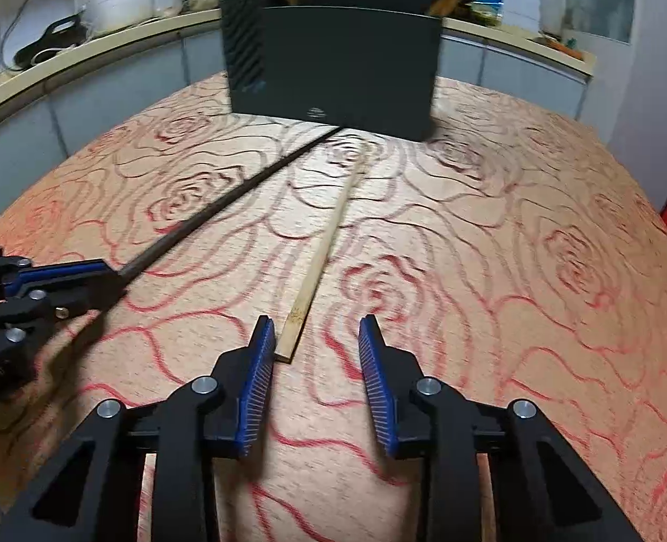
Prompt: camera to the spot at (171, 38) distance pls
Use cm.
Response: 62cm

Prompt: distance camera the spot at (299, 372)
Use cm.
Response: 12cm

Prompt: Along the optical axis, what's the offset from the spot at (65, 405) to the spot at (580, 125)? Use cm.
Response: 30cm

Prompt: What's the camera's distance to the spot at (577, 192)? Use cm.
Response: 23cm

